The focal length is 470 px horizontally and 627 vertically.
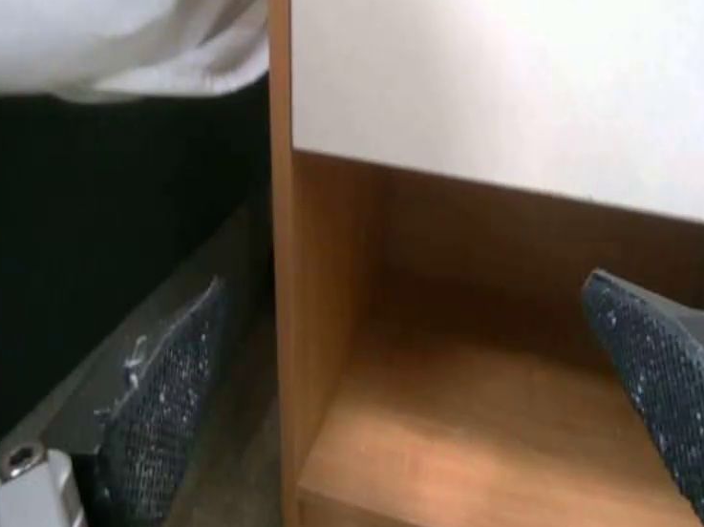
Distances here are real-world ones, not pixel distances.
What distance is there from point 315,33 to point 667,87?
17.7cm

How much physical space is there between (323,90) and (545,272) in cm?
40.4

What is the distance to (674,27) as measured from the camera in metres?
0.204

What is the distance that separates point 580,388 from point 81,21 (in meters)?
0.476

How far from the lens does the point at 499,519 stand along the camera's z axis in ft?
1.197

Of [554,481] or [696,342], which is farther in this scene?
[554,481]

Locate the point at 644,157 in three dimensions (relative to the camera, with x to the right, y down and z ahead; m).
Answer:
(0.146, -0.040, 0.225)

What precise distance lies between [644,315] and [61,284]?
0.295 meters

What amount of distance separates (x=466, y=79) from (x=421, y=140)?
34 mm

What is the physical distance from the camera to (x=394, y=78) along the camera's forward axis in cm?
25.0

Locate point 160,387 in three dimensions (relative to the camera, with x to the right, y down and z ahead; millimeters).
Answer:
(-39, 19, 96)

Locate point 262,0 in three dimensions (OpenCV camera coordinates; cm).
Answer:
(-7.4, -16.3, 38.4)

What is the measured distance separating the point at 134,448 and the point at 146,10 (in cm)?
21.2

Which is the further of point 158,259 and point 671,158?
point 158,259

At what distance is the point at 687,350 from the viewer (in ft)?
0.292

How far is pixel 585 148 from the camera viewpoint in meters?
0.232

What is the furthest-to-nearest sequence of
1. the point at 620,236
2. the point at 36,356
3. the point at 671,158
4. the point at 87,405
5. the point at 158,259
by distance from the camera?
the point at 620,236 > the point at 158,259 > the point at 36,356 > the point at 671,158 > the point at 87,405

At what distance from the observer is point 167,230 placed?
36.5cm

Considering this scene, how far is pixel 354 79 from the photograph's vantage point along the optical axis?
10.09 inches

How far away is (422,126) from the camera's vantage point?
0.253 metres

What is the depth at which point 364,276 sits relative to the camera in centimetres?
51.6

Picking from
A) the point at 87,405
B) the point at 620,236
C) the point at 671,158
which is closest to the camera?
the point at 87,405

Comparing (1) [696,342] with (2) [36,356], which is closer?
(1) [696,342]
